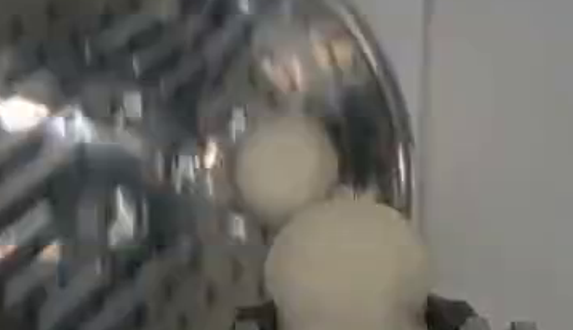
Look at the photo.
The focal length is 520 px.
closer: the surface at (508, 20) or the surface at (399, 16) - The surface at (508, 20)
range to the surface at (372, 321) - 0.170 m
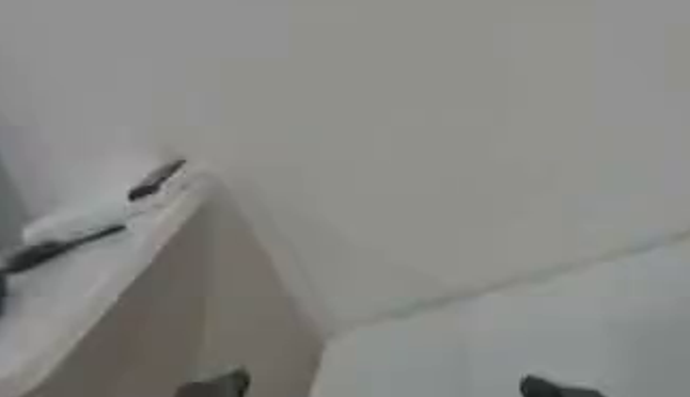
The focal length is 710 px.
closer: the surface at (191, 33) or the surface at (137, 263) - The surface at (137, 263)
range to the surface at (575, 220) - 0.679 m
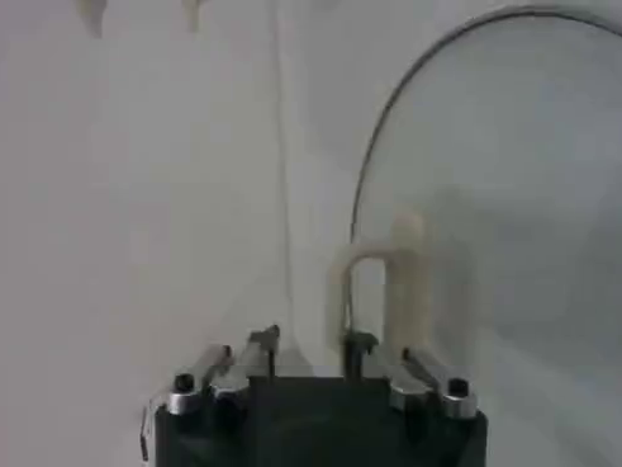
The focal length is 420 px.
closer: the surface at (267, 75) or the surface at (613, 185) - The surface at (613, 185)
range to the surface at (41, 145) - 0.519 m
